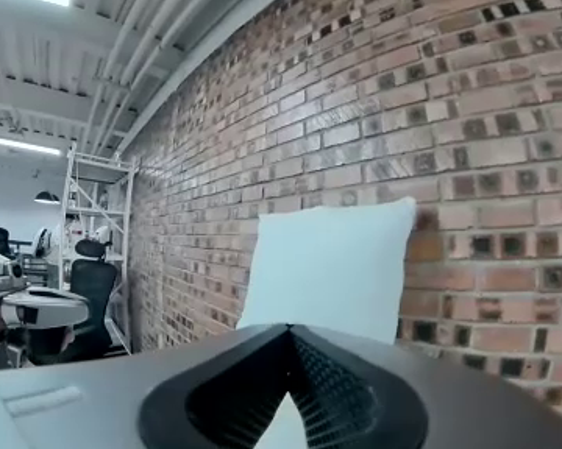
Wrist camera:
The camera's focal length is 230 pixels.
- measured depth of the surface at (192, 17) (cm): 144.6
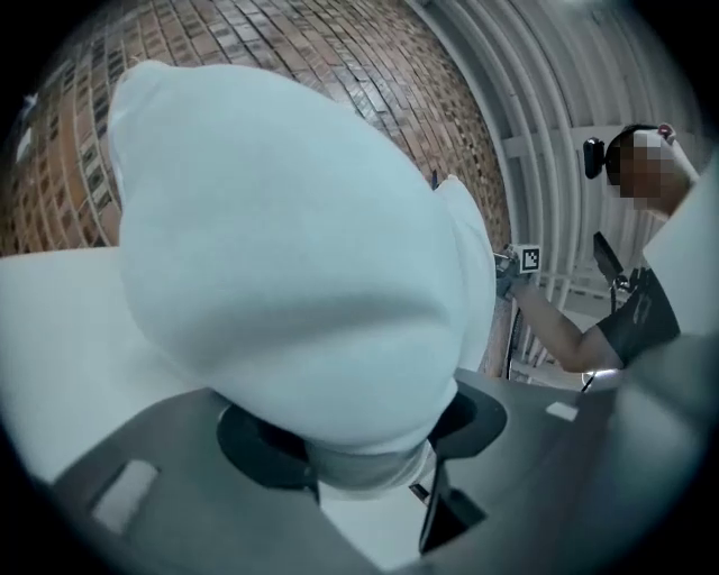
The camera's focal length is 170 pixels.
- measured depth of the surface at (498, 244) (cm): 93.3
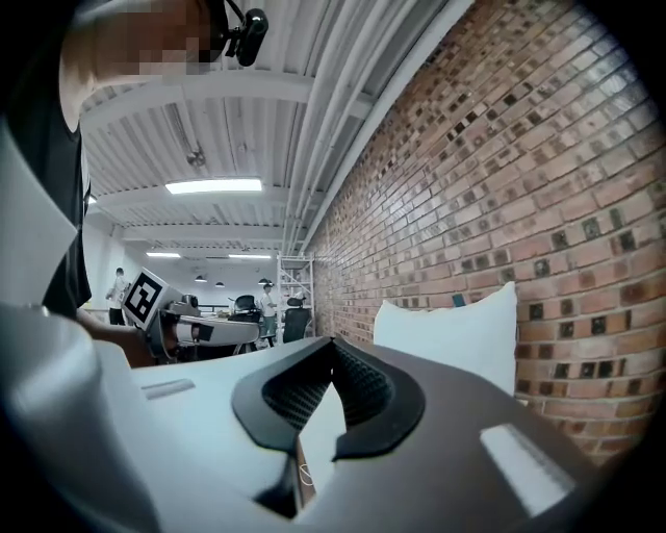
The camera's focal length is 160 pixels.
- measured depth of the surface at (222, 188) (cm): 143.8
